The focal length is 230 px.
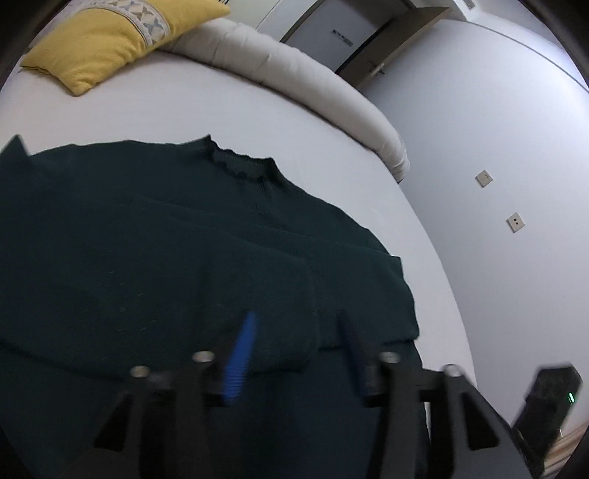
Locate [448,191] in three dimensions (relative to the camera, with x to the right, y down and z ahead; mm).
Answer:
(970, -390, 1148)

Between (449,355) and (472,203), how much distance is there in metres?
1.135

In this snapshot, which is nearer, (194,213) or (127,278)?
(127,278)

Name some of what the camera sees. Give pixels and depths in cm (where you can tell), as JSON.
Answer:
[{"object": "long beige rolled duvet", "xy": [294, 76], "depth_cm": 47.7}, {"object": "dark green sweater", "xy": [110, 240], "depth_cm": 12.2}, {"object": "white bed sheet", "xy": [221, 110], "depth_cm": 31.1}, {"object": "yellow pillow", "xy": [110, 37]}]

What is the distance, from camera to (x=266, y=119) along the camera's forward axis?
1.248ft

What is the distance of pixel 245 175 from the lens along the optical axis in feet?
0.803

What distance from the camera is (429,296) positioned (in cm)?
37.3

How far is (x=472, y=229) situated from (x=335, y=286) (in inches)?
49.85

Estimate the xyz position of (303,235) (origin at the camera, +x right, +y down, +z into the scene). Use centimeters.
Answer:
(0.8, -1.8, 23.5)

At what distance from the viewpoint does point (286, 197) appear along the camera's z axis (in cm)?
26.6

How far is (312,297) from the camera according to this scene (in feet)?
0.648

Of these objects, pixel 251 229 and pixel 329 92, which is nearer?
pixel 251 229

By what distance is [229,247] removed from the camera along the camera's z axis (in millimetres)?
176

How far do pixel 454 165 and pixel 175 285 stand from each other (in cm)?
159.0

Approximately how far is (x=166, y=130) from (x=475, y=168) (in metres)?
1.529

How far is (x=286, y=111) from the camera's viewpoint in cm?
47.1

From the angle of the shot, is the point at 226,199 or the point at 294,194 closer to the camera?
the point at 226,199

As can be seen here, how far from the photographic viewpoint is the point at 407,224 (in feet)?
1.651
